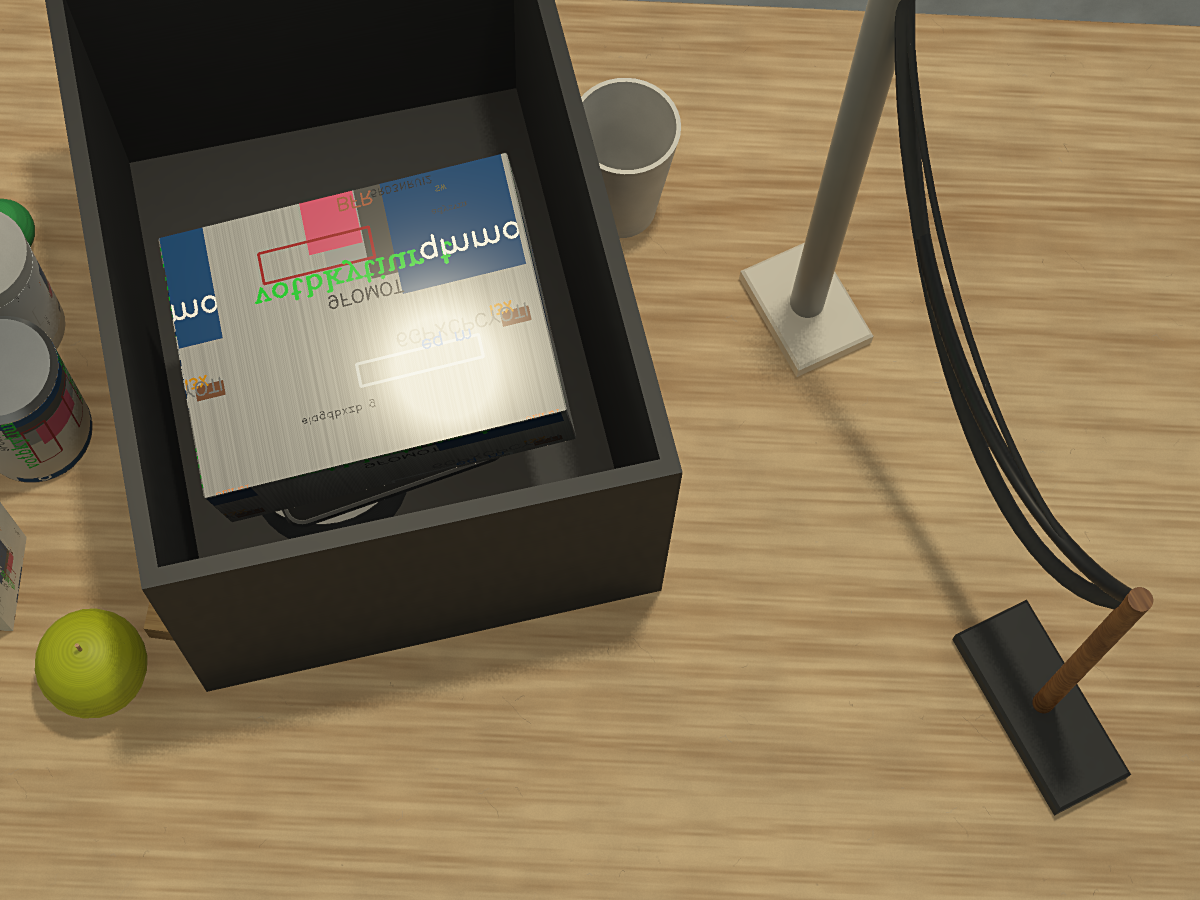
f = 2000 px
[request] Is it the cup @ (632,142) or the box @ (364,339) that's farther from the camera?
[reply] The cup
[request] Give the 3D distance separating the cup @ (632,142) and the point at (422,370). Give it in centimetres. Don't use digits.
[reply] Thirty centimetres
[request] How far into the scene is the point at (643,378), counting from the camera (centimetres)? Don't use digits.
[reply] One hundred thirteen centimetres
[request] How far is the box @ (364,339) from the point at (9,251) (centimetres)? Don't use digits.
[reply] Twenty-six centimetres
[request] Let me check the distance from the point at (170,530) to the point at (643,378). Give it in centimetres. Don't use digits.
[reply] Twenty-nine centimetres
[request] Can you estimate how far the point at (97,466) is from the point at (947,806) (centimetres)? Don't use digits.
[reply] Sixty centimetres
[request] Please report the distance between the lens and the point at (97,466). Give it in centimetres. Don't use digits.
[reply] One hundred thirty-three centimetres
